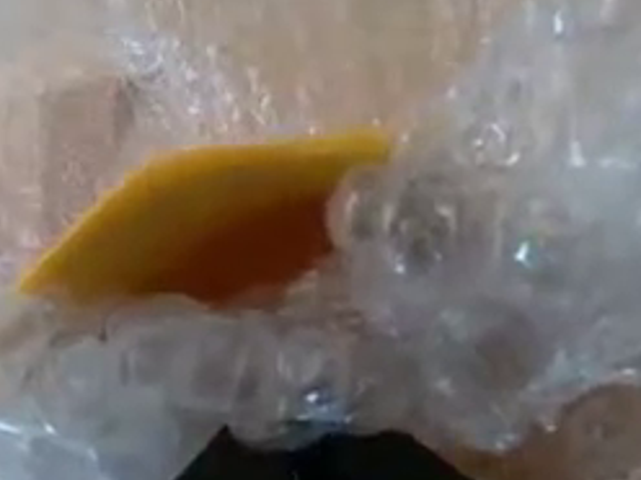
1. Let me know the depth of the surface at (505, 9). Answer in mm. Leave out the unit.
179
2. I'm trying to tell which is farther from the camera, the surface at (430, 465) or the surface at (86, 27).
surface at (86, 27)
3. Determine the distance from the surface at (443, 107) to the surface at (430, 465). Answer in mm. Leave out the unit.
113
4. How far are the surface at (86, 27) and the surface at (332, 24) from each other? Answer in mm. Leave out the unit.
55
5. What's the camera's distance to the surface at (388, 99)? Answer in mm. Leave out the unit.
182
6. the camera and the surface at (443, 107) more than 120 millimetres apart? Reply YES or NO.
YES
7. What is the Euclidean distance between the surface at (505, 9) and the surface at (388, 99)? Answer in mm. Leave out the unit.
29
